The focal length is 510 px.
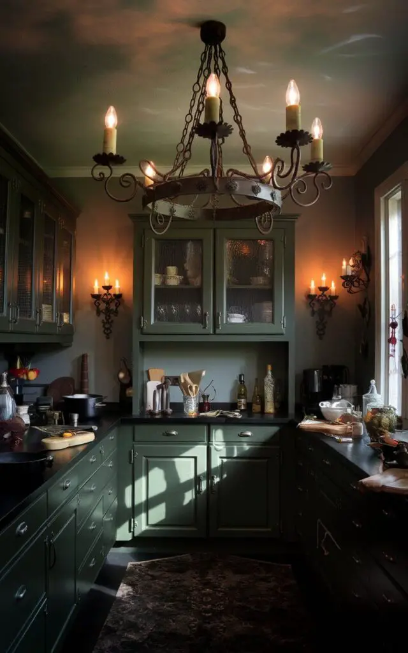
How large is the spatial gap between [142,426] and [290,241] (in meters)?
1.62

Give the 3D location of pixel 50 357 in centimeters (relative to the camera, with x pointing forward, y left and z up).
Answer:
(391, 119, -24)

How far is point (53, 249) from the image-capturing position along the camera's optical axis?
334cm

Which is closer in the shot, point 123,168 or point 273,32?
point 273,32

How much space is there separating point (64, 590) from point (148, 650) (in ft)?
1.69

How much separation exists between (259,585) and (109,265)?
244 centimetres

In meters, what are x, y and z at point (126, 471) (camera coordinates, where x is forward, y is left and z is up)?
(3.37, 0.51, -0.96)

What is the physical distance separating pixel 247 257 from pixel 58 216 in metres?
1.32

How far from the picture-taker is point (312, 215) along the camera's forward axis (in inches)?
153

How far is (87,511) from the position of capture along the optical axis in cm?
254

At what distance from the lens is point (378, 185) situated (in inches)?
130

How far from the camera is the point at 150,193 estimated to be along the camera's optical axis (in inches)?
75.7

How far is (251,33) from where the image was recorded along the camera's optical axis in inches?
86.4

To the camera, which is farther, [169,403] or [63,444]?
[169,403]

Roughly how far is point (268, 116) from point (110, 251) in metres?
1.58

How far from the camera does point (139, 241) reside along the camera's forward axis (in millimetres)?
3537

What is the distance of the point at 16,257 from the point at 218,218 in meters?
1.15

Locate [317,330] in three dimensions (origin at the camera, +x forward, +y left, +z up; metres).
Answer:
(3.85, -0.87, -0.03)

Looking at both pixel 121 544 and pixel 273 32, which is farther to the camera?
pixel 121 544

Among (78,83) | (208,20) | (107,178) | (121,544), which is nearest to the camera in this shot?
(107,178)

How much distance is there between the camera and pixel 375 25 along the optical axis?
7.04 feet

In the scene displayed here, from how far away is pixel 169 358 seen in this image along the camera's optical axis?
153 inches

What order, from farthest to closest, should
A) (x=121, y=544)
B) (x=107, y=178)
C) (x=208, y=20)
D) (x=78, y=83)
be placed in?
(x=121, y=544)
(x=78, y=83)
(x=208, y=20)
(x=107, y=178)
